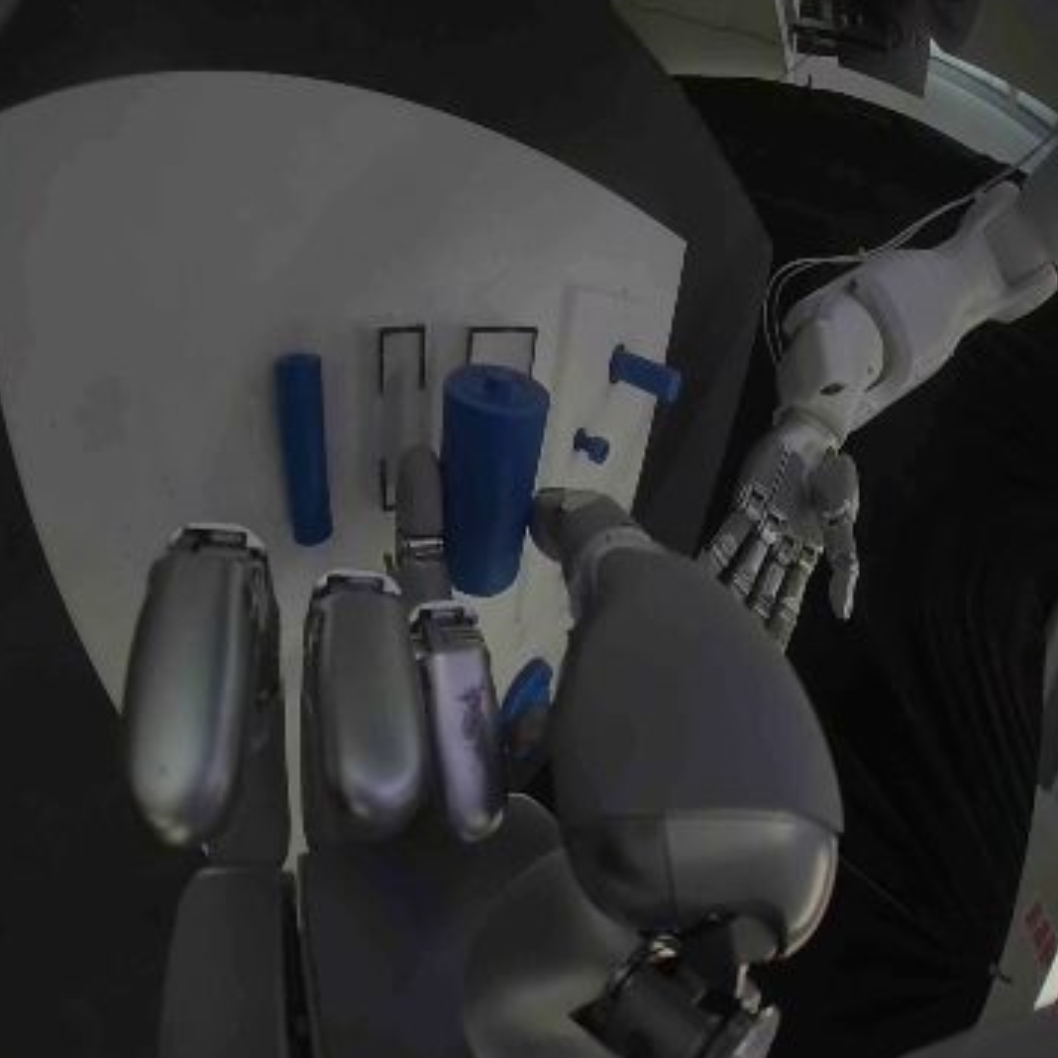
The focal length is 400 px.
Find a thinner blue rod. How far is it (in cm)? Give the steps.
Position in the image: (304, 444)
Edge pixels: (297, 354), (310, 544)
Span in pixels = sqrt((310 - 297)^2 + (544 - 354)^2) = 190 px
Physical span: about 5.2 cm
Depth = focal length * physical span / span in pixels = 400 * 5.2 / 190 = 10.9 cm
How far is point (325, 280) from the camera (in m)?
0.107
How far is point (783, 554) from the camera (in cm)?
28.7
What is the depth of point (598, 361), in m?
0.229
